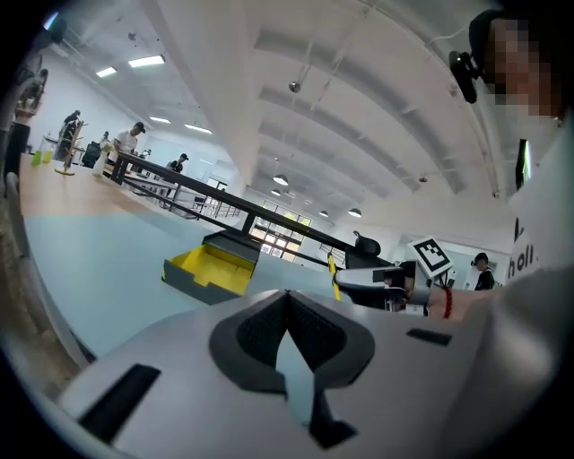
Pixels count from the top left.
Question: Given pixel (295, 126) and the box at (211, 270), return the one farther from the camera.
Answer: pixel (295, 126)

Question: Given pixel (367, 257) and pixel (277, 136), return the one farther from the camera.
Answer: pixel (277, 136)

Question: Given pixel (362, 170) and pixel (239, 120), return the one farther from the camera.
Answer: pixel (362, 170)

Question: Given pixel (185, 295) and pixel (331, 169), return the one farther from the camera.
Answer: pixel (331, 169)

